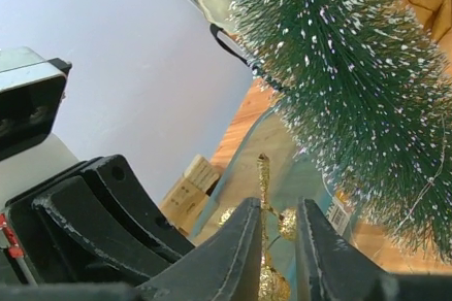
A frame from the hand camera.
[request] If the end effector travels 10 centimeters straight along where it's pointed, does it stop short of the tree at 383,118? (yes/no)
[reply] no
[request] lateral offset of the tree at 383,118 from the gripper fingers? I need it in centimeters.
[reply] 6.1 right
